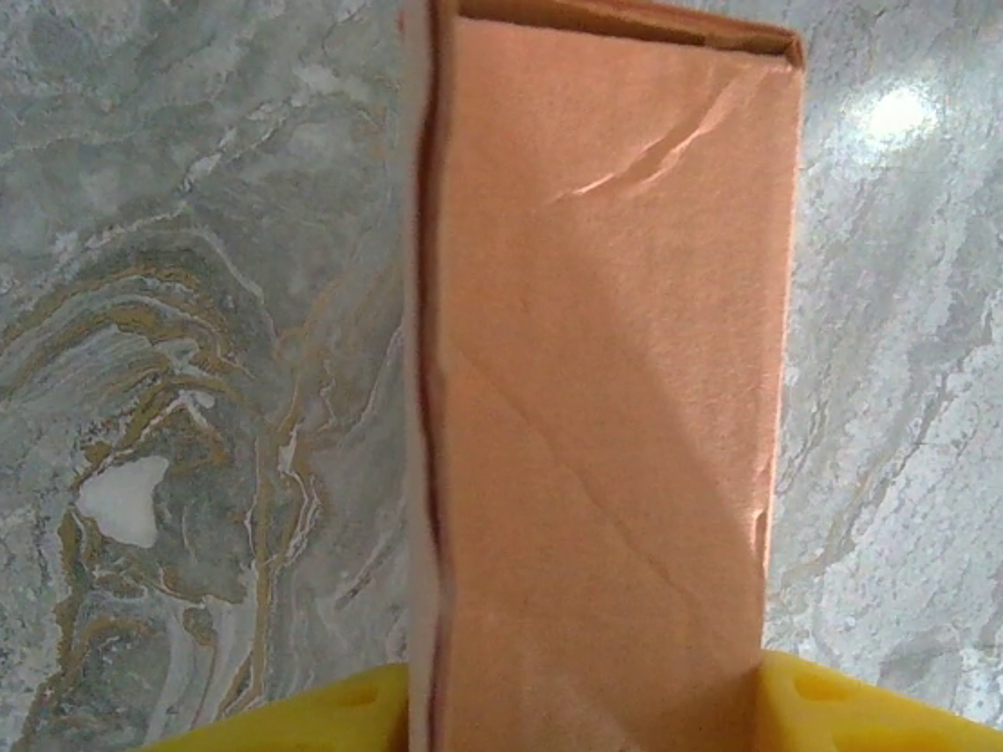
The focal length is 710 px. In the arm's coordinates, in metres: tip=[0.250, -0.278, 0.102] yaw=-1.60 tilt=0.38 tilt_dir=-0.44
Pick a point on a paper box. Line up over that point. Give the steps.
Paper box: at (606, 362)
Where the gripper would land: (579, 701)
Gap right in the image ≈ 0.001 m
Gap up in the image ≈ 0.044 m
Image right, in the arm's axes = (cos(yaw), sin(yaw)) = (cos(-1.60), sin(-1.60)) = (-0.029, -1.000)
Image up, in the arm's axes = (-sin(yaw), cos(yaw)) = (1.000, -0.029)
Move = gap right × image right + gap up × image up = 0.001 × (-0.029, -1.000) + 0.044 × (1.000, -0.029) = (0.044, -0.002) m
Target = tip + move = (0.250, -0.278) + (0.044, -0.002) = (0.294, -0.280) m
Length of the move = √(0.044² + (-0.002)²) = 0.044 m
Lined up before the move (within 0.02 m)? 0.044 ≥ 0.02, so no
